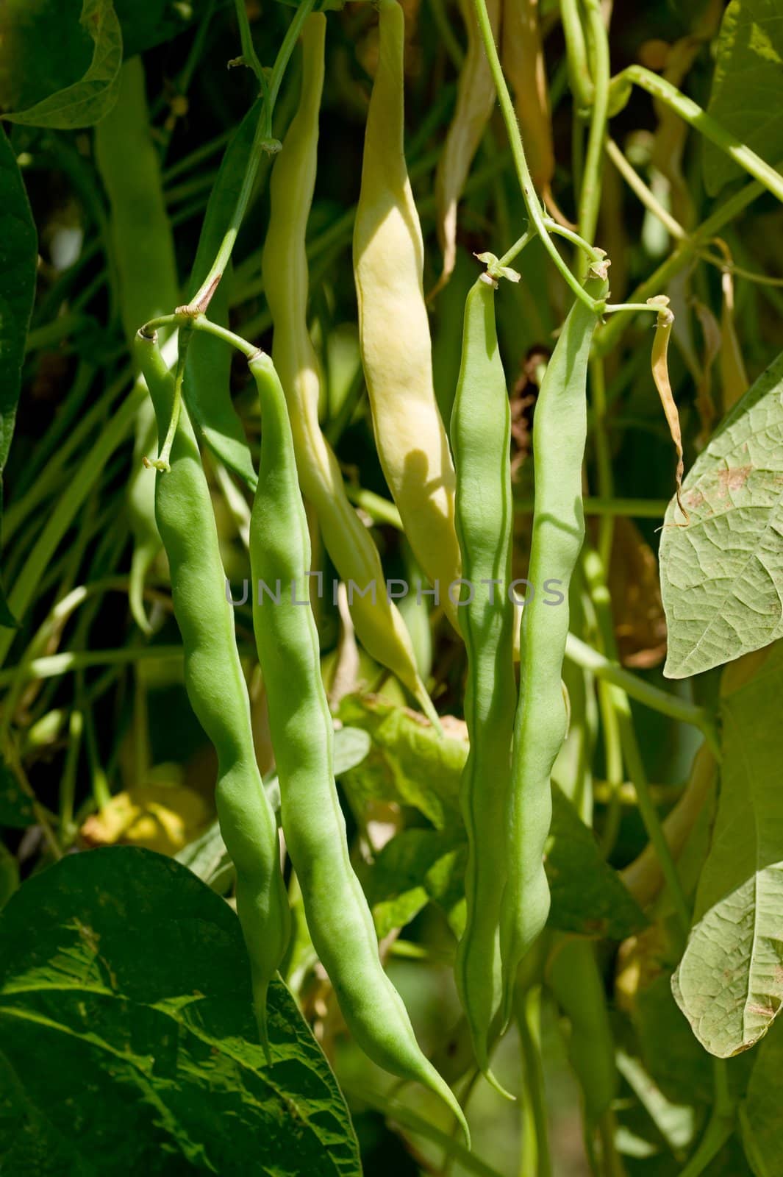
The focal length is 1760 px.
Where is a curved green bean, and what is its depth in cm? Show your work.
Location: (487, 651)
Edges: (481, 280), (504, 1092)
Span in the image = √((504 − 481)² + (1092 − 280)²) = 812 px
True span ≈ 15.0 cm
Depth = focal length × true span ÷ span in the image = 1760 × 15.0 ÷ 812 = 32.5 cm
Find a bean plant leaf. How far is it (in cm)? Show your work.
Location: (445, 847)
Edges: (341, 715), (630, 933)
Span in the image = √((630 − 341)² + (933 − 715)²) = 362 px
True span ≈ 7.8 cm
Depth = focal length × true span ÷ span in the image = 1760 × 7.8 ÷ 362 = 37.9 cm
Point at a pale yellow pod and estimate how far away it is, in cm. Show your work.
Location: (304, 380)
Edges: (309, 18), (427, 710)
Span in the image = √((427 − 309)² + (710 − 18)²) = 702 px
True span ≈ 14.1 cm
Depth = focal length × true span ÷ span in the image = 1760 × 14.1 ÷ 702 = 35.4 cm
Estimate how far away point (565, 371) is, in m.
0.32
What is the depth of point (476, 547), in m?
0.32
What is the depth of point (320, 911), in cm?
32.2
